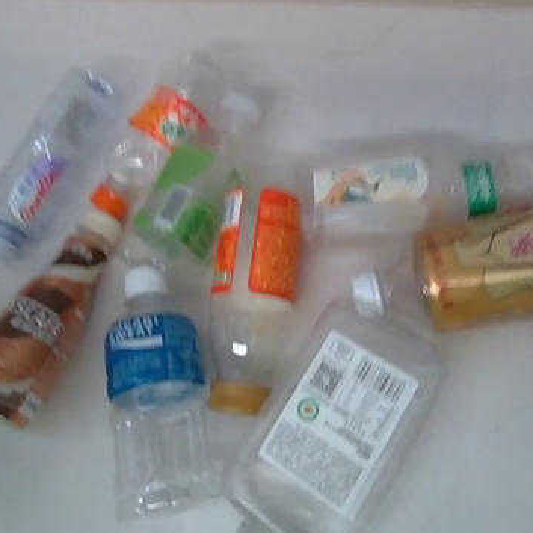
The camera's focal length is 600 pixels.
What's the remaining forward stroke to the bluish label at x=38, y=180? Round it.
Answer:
Approximately 36 centimetres.
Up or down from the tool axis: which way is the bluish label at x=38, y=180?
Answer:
Down.
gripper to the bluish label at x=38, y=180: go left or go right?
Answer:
Left.
